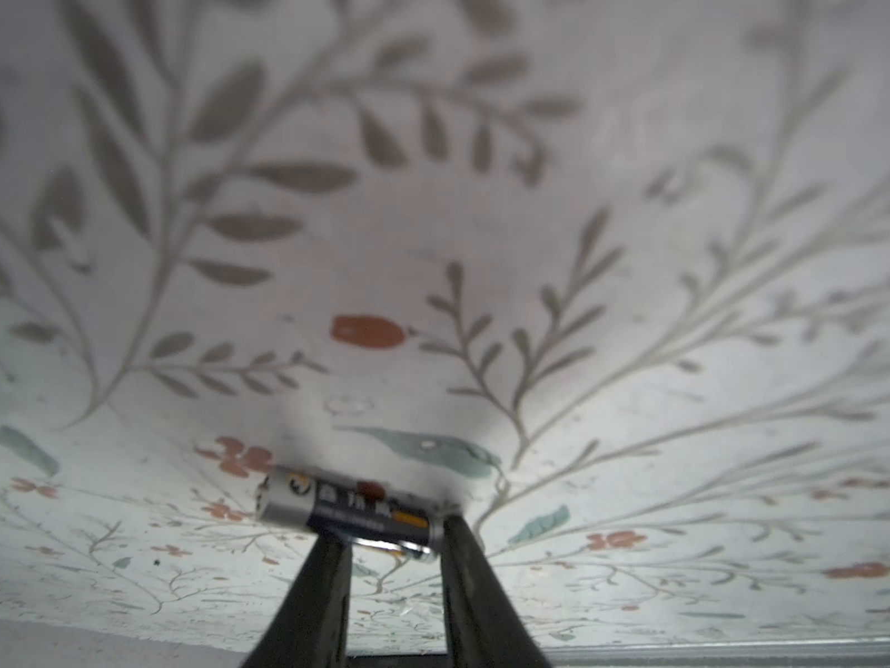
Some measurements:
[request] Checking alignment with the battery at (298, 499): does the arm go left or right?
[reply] That's left.
